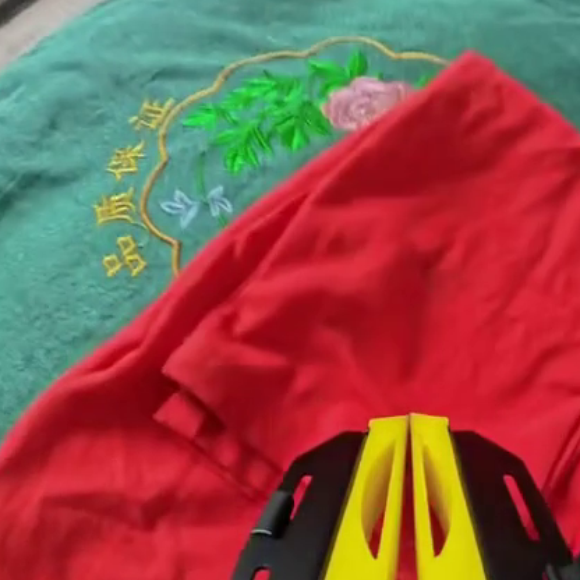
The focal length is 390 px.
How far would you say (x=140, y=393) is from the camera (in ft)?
0.78

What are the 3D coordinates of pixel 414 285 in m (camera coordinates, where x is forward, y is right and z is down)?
(0.257, 0.082, -0.005)

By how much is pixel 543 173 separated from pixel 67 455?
40.1 centimetres

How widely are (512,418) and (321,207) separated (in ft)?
0.63

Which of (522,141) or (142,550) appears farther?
(522,141)

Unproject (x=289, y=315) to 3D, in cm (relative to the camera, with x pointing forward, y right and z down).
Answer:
(24.4, -0.1, 1.5)

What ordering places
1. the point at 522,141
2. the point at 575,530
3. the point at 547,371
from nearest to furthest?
the point at 575,530 < the point at 547,371 < the point at 522,141

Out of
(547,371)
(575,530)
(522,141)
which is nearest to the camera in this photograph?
(575,530)

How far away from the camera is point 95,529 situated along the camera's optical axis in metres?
0.20

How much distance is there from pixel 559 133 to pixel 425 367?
0.26 meters

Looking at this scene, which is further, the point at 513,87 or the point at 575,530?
the point at 513,87

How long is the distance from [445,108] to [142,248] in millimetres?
258

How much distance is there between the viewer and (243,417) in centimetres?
22.1

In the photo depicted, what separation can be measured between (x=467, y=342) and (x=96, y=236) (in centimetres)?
29.8

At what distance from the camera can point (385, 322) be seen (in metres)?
0.25

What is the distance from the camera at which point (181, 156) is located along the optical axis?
34.2 centimetres

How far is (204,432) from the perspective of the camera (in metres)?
0.22

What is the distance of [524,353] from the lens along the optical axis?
0.748 ft

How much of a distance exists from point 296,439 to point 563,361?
7.45 inches

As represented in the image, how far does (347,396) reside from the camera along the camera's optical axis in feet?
0.76

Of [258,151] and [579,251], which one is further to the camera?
[258,151]

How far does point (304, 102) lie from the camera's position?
35.5 centimetres

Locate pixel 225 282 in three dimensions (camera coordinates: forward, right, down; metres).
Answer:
(0.264, -0.042, -0.006)
